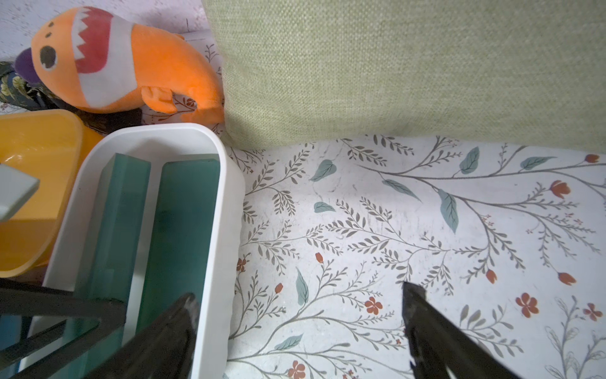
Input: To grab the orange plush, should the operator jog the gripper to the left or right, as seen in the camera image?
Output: left
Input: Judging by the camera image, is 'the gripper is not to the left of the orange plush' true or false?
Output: true
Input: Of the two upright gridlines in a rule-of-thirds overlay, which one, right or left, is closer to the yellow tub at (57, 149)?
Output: left
